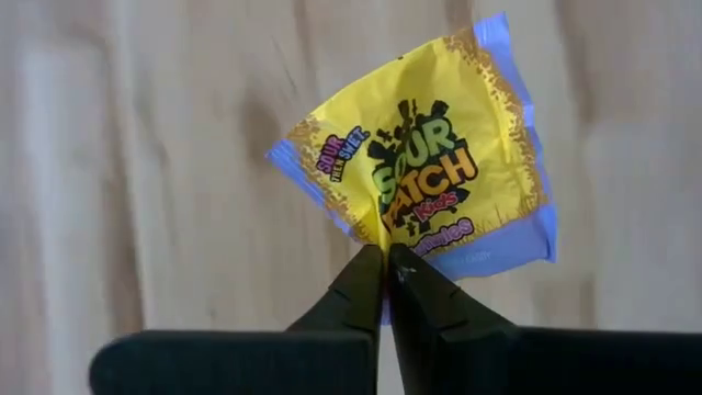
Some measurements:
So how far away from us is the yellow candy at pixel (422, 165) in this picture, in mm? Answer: around 105 mm
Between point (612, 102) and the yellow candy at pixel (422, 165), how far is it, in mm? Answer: around 126 mm
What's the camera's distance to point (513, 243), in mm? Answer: around 110 mm
